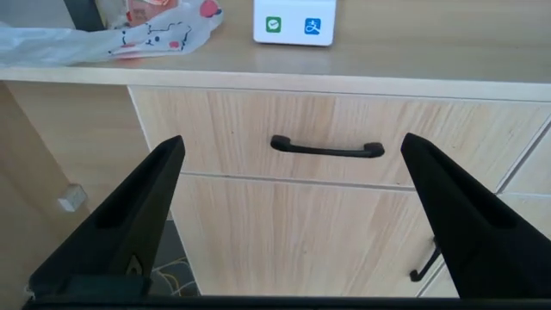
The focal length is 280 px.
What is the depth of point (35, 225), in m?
1.08
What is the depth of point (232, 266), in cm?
59.3
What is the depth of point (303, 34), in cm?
33.8
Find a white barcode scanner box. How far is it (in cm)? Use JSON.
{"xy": [294, 21], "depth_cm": 33.1}
